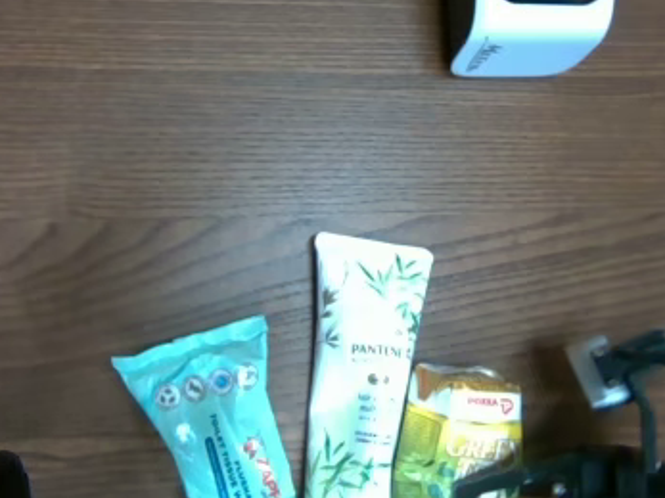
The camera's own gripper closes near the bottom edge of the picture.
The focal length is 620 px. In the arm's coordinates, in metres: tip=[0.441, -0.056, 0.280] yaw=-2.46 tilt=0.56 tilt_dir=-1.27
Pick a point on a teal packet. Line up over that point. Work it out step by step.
Teal packet: at (196, 380)
Spot straight below the gripper: (236, 353)
Offset right in the picture ≈ -0.021 m
Offset up in the picture ≈ -0.014 m
Picture right, in the arm's axes = (cos(yaw), sin(yaw)) = (cos(-2.46), sin(-2.46)) = (-0.777, -0.630)
Picture up, in the arm's axes = (-sin(yaw), cos(yaw)) = (0.630, -0.777)
Move = offset right × picture right + offset up × picture up = -0.021 × (-0.777, -0.630) + (-0.014) × (0.630, -0.777) = (0.007, 0.024) m
Target = tip + move = (0.441, -0.056) + (0.007, 0.024) = (0.448, -0.032) m
Length of the move = √(0.007² + 0.024²) = 0.025 m
Already lined up (within 0.02 m)? 0.025 ≥ 0.02, so no
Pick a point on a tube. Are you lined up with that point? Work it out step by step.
Tube: at (370, 272)
Spot straight below the gripper: (236, 353)
Offset right in the picture ≈ 0.079 m
Offset up in the picture ≈ 0.048 m
Picture right, in the arm's axes = (cos(yaw), sin(yaw)) = (cos(-2.46), sin(-2.46)) = (-0.777, -0.630)
Picture up, in the arm's axes = (-sin(yaw), cos(yaw)) = (0.630, -0.777)
Move = offset right × picture right + offset up × picture up = 0.079 × (-0.777, -0.630) + 0.048 × (0.630, -0.777) = (-0.031, -0.087) m
Target = tip + move = (0.441, -0.056) + (-0.031, -0.087) = (0.410, -0.143) m
Length of the move = √((-0.031)² + (-0.087)²) = 0.092 m
Lined up (within 0.02 m)? 0.092 ≥ 0.02, so no
